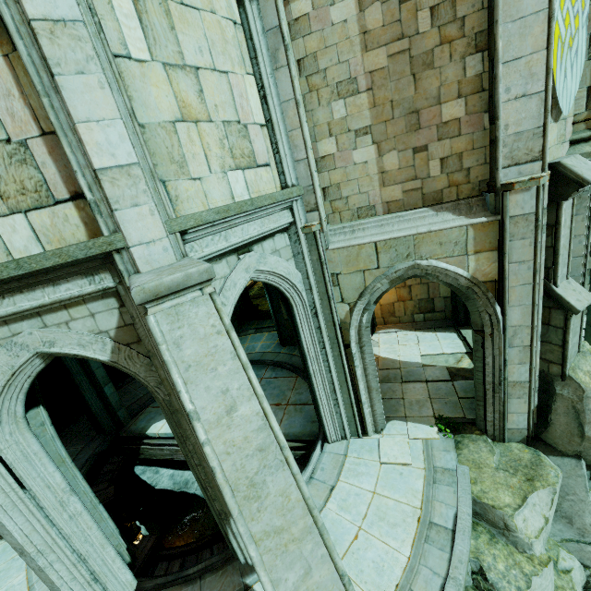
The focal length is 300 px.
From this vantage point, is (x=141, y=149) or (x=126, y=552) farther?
(x=126, y=552)

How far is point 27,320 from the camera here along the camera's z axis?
4203mm

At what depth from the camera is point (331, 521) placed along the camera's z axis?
22.1 ft

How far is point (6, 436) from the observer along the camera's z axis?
475 centimetres

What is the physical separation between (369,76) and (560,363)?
755 cm

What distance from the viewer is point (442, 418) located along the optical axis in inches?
331

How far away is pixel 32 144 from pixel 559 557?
41.5 feet

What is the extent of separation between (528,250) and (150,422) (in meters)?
13.4

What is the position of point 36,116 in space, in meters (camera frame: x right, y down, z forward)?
(-3.08, -2.12, 3.51)

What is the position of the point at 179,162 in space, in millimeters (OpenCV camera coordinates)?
(-1771, -2039, 4516)

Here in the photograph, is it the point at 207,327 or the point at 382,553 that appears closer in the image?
the point at 207,327

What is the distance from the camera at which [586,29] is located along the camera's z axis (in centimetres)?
529

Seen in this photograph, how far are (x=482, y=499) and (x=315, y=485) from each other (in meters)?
3.82

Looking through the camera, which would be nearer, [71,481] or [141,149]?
[141,149]

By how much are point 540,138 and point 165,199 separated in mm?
6330

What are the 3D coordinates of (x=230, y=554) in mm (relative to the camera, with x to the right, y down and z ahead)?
(-1453, 5780, 6594)

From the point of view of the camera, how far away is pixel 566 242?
20.4 ft

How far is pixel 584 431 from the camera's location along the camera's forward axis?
21.5ft

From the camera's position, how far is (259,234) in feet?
18.7

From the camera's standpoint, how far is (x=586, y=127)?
19.4ft

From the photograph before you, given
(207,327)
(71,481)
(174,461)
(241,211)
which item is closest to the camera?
(207,327)

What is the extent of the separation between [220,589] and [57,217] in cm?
753

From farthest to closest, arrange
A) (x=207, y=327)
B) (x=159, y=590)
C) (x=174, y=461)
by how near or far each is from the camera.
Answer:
(x=174, y=461) → (x=159, y=590) → (x=207, y=327)
